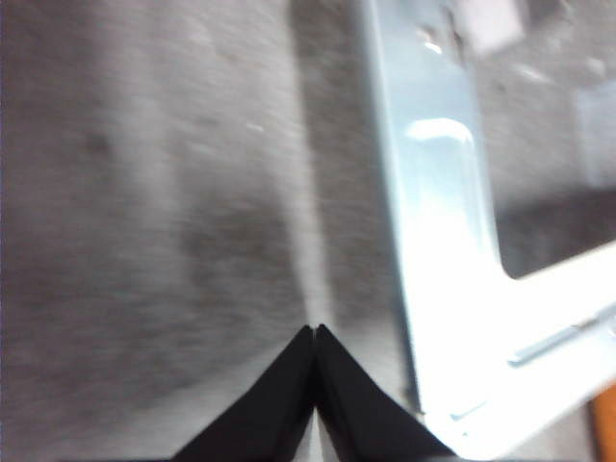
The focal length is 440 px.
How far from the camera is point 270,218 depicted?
12.8 cm

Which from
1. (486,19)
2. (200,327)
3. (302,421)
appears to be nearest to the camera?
(302,421)

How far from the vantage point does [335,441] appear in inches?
3.33

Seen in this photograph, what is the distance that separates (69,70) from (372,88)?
0.236 feet

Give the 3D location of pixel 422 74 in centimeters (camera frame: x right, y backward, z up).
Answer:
(2.4, -10.0, 3.6)

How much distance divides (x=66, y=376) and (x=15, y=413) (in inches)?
0.48

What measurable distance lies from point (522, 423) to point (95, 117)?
0.132 meters

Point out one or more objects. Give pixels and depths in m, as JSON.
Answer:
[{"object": "table", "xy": [143, 241], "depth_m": 0.111}]

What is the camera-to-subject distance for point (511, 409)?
0.112 metres

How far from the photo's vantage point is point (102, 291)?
10.7 cm

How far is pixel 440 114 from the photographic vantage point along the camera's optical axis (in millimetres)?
103

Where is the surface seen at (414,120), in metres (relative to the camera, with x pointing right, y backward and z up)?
(0.022, -0.099, 0.025)

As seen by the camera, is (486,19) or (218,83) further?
(486,19)

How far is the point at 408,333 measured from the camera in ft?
0.325

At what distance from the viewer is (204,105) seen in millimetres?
120

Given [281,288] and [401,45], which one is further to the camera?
[281,288]

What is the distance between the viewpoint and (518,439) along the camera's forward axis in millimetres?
113

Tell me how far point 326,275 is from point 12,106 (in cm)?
9.1
